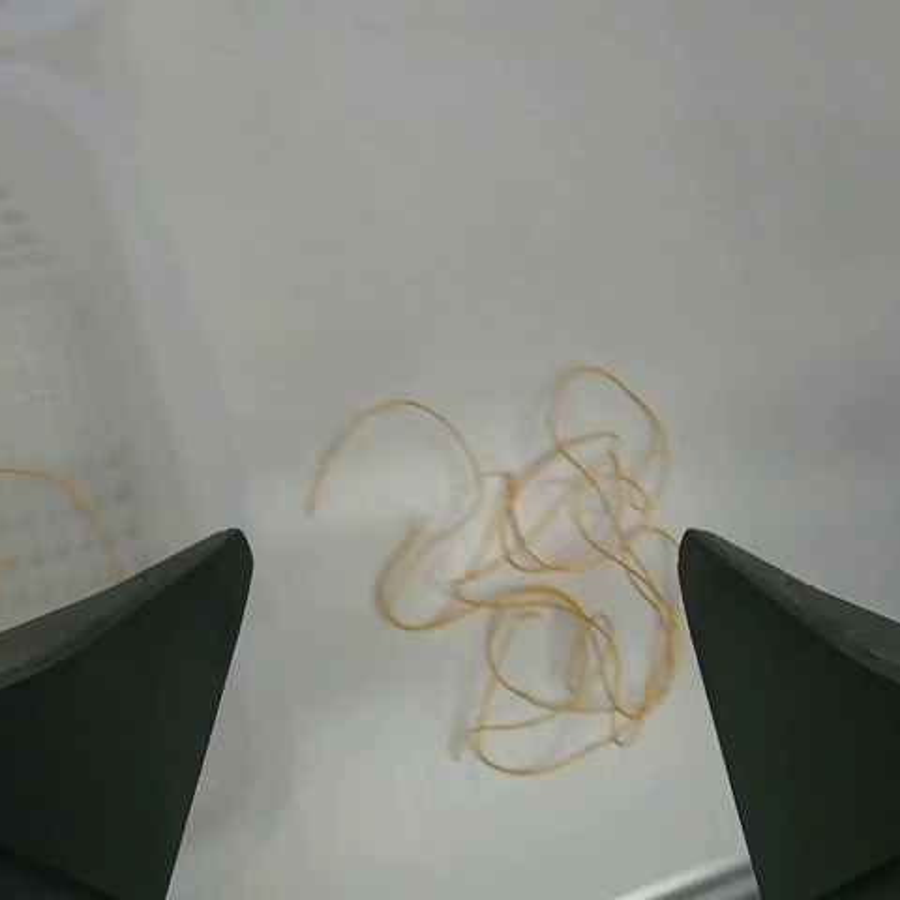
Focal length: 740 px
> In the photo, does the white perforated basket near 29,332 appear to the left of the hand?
Yes
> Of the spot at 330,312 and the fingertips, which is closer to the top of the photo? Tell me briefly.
The spot at 330,312 is nearer the top of the photo than the fingertips.
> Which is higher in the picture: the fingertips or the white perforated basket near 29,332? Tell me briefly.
In the picture, the white perforated basket near 29,332 appears higher than the fingertips.
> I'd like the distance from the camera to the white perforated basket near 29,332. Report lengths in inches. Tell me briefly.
Around 12.3 inches.
